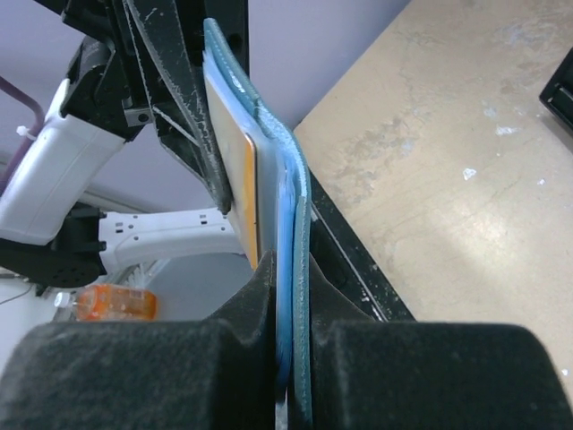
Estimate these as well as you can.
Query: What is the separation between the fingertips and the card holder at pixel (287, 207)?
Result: 5.2 centimeters.
